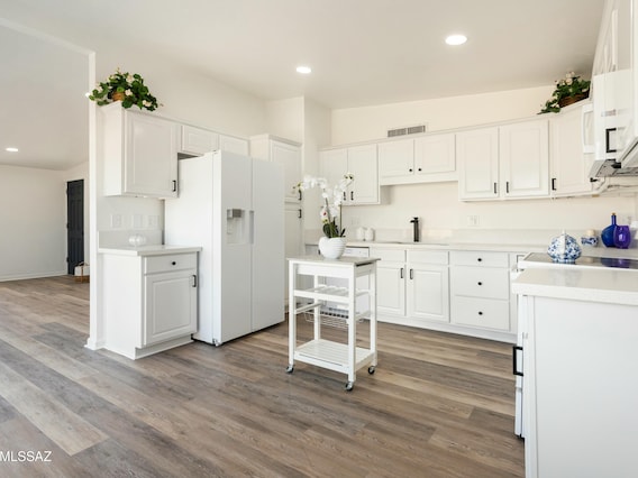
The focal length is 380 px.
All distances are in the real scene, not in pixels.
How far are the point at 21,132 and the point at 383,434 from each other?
673 cm

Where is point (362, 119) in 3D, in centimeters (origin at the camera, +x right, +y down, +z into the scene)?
(58, -160, 505)

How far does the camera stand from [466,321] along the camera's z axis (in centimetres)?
371

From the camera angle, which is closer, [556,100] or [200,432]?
[200,432]

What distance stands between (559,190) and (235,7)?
3.23 m

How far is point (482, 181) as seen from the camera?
3958 mm

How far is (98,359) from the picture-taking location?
305 centimetres

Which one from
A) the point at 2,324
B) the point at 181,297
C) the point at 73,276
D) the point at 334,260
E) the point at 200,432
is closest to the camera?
the point at 200,432

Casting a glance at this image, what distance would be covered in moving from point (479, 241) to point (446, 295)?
2.81 feet

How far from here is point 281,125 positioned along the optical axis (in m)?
4.92

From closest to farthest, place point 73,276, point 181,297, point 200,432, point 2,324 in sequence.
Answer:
point 200,432 → point 181,297 → point 2,324 → point 73,276

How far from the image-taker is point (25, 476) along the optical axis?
1630mm

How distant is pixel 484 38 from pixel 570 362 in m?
2.90

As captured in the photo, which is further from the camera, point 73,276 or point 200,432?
point 73,276

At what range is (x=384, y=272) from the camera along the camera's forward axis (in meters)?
4.15

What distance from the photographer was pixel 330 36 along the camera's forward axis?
319 centimetres

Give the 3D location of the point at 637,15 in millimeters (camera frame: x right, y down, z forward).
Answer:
(986, -694, 1181)

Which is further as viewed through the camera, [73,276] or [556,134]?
[73,276]

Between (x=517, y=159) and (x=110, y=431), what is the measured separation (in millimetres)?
3983

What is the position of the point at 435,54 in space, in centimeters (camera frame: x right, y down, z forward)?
(107, -169, 347)

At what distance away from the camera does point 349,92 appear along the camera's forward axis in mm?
4508

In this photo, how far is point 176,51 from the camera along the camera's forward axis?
3486mm

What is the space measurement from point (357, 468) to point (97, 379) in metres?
1.99
